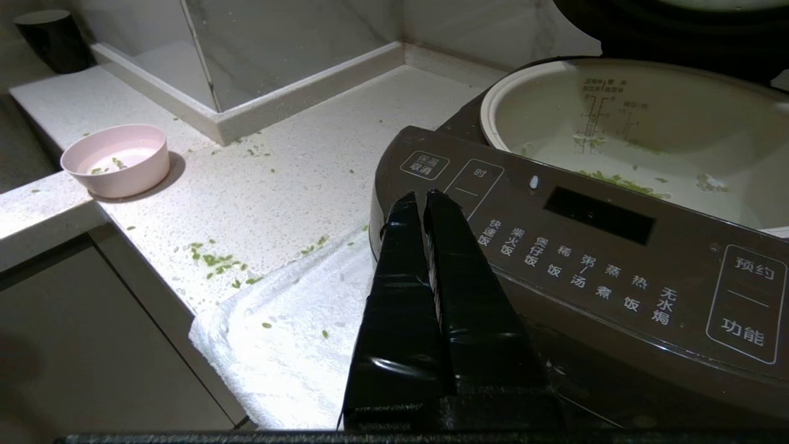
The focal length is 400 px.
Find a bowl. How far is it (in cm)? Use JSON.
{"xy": [121, 150], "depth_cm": 54.5}
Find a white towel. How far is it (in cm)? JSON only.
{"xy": [280, 364], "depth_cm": 32.6}
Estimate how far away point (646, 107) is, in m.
0.371
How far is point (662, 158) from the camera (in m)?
0.383
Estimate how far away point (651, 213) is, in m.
0.166
